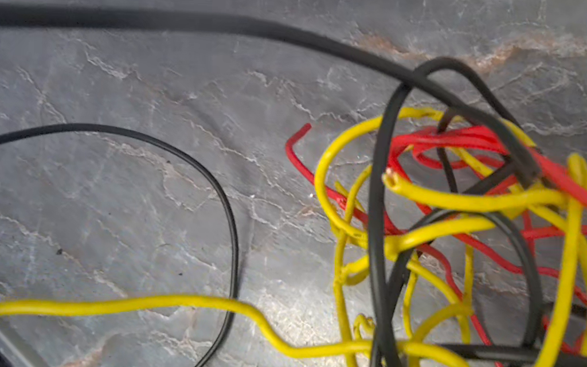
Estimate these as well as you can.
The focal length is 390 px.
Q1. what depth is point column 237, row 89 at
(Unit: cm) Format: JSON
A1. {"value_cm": 23.7}

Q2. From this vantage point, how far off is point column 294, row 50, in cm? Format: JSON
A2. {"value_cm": 22.3}

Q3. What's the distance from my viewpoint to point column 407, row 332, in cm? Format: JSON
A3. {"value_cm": 16.8}

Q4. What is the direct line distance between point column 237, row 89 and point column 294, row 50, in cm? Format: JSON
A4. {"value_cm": 3.9}

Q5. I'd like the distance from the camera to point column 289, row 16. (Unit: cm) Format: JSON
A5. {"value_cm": 22.8}

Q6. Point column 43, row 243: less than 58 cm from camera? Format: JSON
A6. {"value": true}

